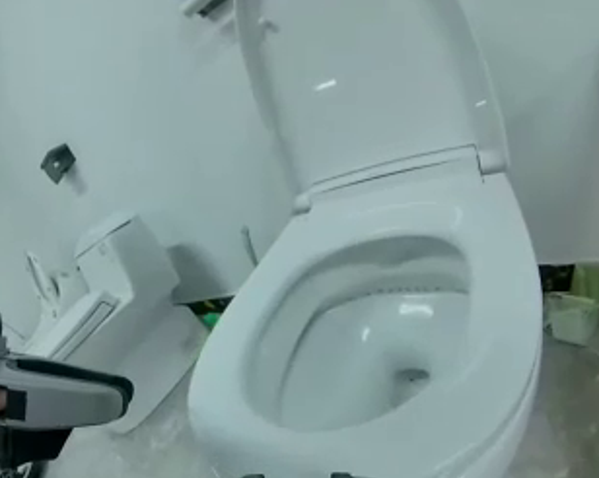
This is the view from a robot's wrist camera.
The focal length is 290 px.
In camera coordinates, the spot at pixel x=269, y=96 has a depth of fifty-seven centimetres.
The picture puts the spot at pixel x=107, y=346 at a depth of eighty-two centimetres.
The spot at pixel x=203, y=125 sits ninety-five centimetres from the camera.
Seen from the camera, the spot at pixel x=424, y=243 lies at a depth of forty centimetres.
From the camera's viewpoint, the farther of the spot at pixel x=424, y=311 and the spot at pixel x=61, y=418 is the spot at pixel x=424, y=311.
